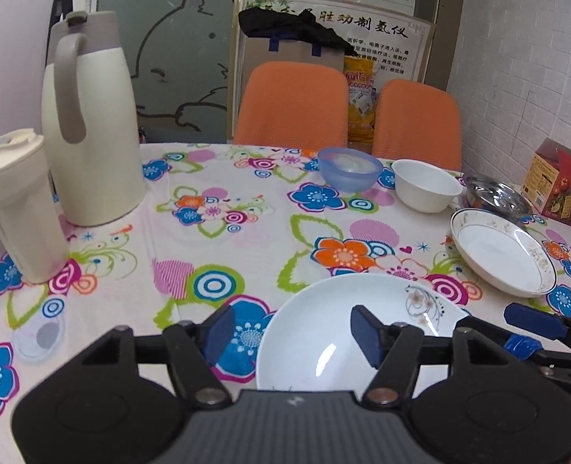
> What's the depth of the steel bowl at (x=497, y=198) in this frame?
16.7in
> From the camera's point of view, is the white bowl at (x=426, y=190) more than 30in away? Write 1 for yes and 0 for no.
0
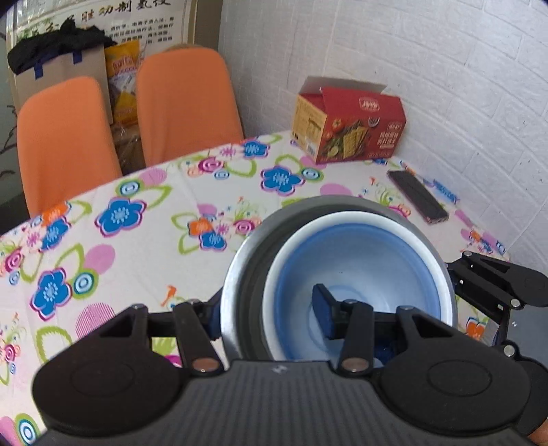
> What's the depth of the flowered cloth at (x=120, y=219) in this frame?
13.2in
> From the camera's point of view, is the blue plastic bowl at (x=363, y=264) more than 10in away? Write 1 for yes and 0 for no.
0
